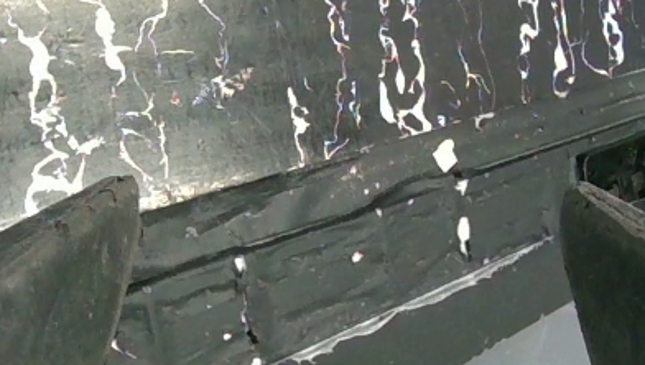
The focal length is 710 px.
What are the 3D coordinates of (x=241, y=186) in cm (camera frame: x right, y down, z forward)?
(-4.3, 0.2, 38.3)

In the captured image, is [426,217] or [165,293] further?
[426,217]

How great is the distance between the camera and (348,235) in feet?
1.396

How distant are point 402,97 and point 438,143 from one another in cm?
4.7

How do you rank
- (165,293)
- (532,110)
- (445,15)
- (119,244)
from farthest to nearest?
(532,110) → (445,15) → (165,293) → (119,244)

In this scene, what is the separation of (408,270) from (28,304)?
360 mm

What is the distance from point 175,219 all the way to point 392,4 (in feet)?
0.608

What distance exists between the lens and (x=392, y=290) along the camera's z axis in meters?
0.444

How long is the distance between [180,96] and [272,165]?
0.210ft

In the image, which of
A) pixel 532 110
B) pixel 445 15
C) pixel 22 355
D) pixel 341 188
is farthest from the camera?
pixel 532 110

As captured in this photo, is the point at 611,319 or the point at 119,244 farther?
the point at 119,244

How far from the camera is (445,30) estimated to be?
1.503ft

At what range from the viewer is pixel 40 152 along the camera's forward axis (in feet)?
1.047

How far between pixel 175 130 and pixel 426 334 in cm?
21.2

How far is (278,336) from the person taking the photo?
399mm

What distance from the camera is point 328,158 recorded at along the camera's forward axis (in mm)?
410

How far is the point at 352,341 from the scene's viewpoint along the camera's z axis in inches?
16.72

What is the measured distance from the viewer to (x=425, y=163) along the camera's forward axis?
46.2cm

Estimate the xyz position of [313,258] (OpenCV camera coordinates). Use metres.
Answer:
(-0.004, 0.043, 0.411)

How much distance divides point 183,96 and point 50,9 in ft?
0.243

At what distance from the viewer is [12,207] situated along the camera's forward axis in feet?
1.031

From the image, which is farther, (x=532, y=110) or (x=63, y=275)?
(x=532, y=110)

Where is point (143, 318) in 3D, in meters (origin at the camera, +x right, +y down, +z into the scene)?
(-0.086, 0.065, 0.356)
